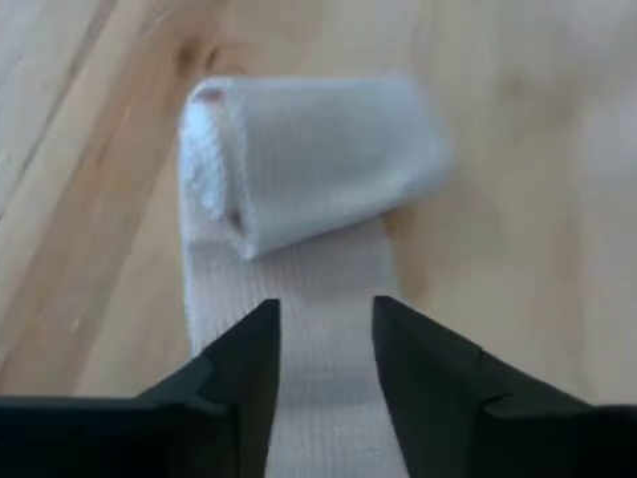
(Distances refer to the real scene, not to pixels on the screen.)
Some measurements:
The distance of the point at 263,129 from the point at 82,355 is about 0.090 m.
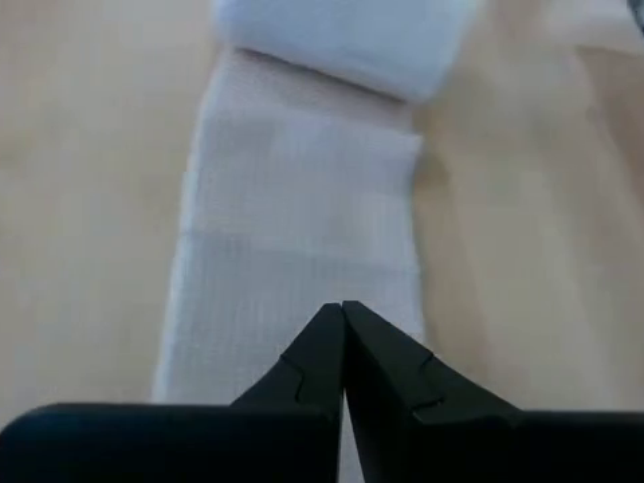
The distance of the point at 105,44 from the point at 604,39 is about 0.250 m.
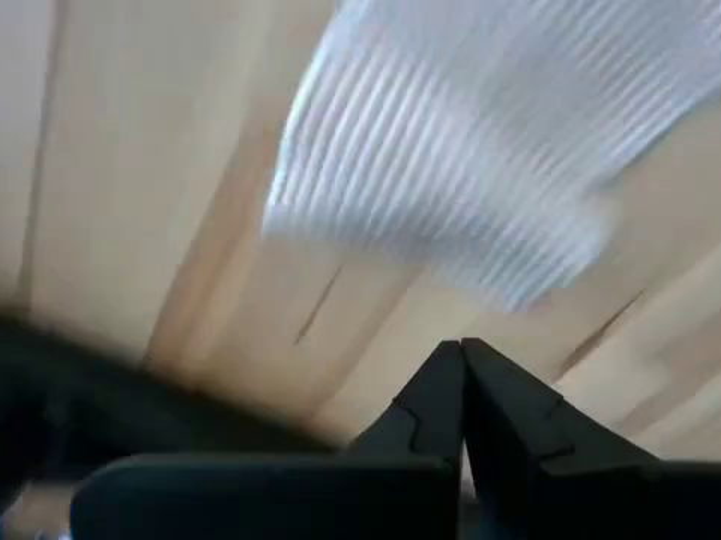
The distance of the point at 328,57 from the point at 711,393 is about 0.168 m.
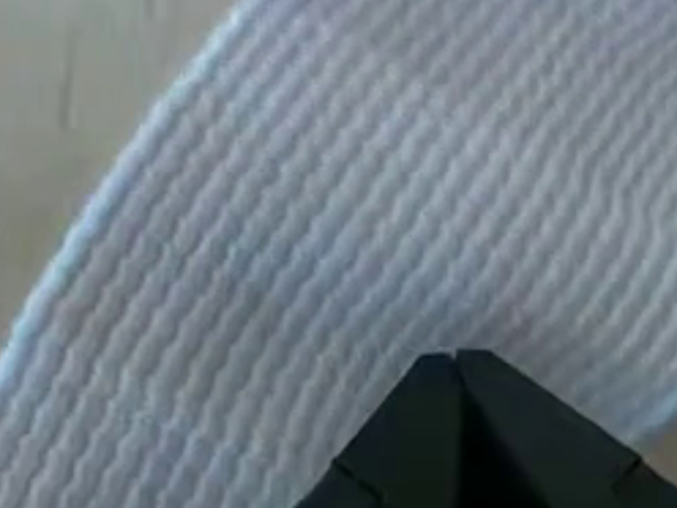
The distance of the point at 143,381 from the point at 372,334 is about 0.028 m.
